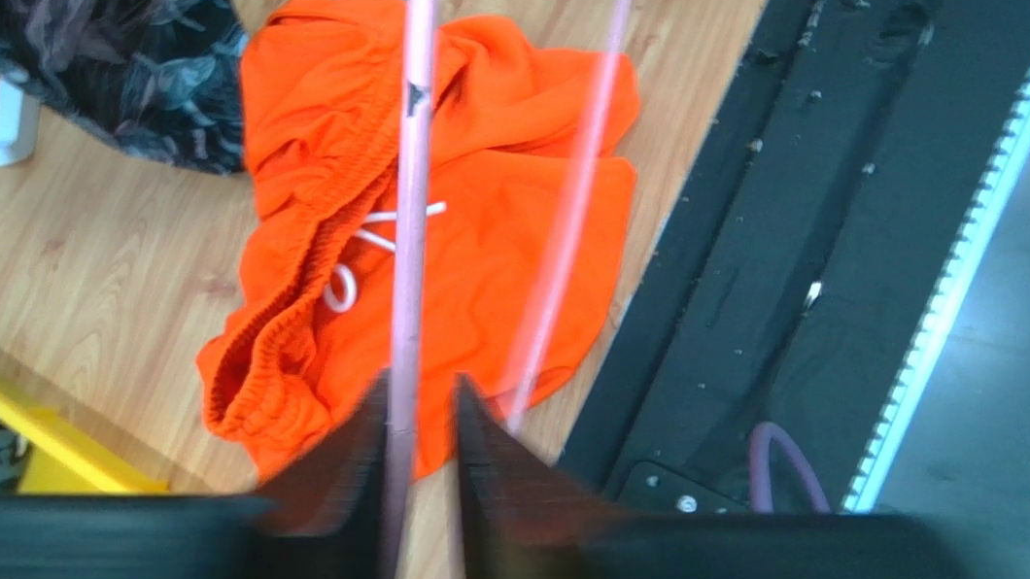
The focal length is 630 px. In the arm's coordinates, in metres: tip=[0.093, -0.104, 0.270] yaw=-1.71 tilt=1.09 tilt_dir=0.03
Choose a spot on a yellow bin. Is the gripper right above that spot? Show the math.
Yellow bin: pixel (74, 465)
Spot straight below the gripper: (557, 415)
Error right in the picture: about -0.317 m
Error up in the picture: about -0.037 m
Picture right, in the arm's axes = (cos(yaw), sin(yaw)) = (cos(-1.71), sin(-1.71)) = (-0.139, -0.990)
Picture up, in the arm's axes = (-sin(yaw), cos(yaw)) = (0.990, -0.139)
Move = error right * picture right + error up * picture up = -0.317 * (-0.139, -0.990) + (-0.037) * (0.990, -0.139) = (0.007, 0.319) m
Target = tip + move = (0.093, -0.104) + (0.007, 0.319) = (0.100, 0.215) m
Distance to move = sqrt(0.007^2 + 0.319^2) = 0.319 m
Lined up (within 0.02 m)? 0.319 >= 0.02, so no
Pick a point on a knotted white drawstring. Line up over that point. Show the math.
Knotted white drawstring: pixel (337, 302)
Spot straight below the gripper: (557, 415)
Error right in the picture: about -0.140 m
Error up in the picture: about 0.073 m
Picture right, in the arm's axes = (cos(yaw), sin(yaw)) = (cos(-1.71), sin(-1.71)) = (-0.139, -0.990)
Picture up, in the arm's axes = (-sin(yaw), cos(yaw)) = (0.990, -0.139)
Move = error right * picture right + error up * picture up = -0.140 * (-0.139, -0.990) + 0.073 * (0.990, -0.139) = (0.092, 0.128) m
Target = tip + move = (0.093, -0.104) + (0.092, 0.128) = (0.185, 0.024) m
Distance to move = sqrt(0.092^2 + 0.128^2) = 0.158 m
Already lined up (within 0.02 m)? 0.158 >= 0.02, so no
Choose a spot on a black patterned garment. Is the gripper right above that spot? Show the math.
Black patterned garment: pixel (109, 30)
Spot straight below the gripper: (557, 415)
Error right in the picture: about -0.269 m
Error up in the picture: about 0.246 m
Picture right, in the arm's axes = (cos(yaw), sin(yaw)) = (cos(-1.71), sin(-1.71)) = (-0.139, -0.990)
Picture up, in the arm's axes = (-sin(yaw), cos(yaw)) = (0.990, -0.139)
Move = error right * picture right + error up * picture up = -0.269 * (-0.139, -0.990) + 0.246 * (0.990, -0.139) = (0.281, 0.232) m
Target = tip + move = (0.093, -0.104) + (0.281, 0.232) = (0.374, 0.128) m
Distance to move = sqrt(0.281^2 + 0.232^2) = 0.364 m
Lined up (within 0.02 m)? 0.364 >= 0.02, so no
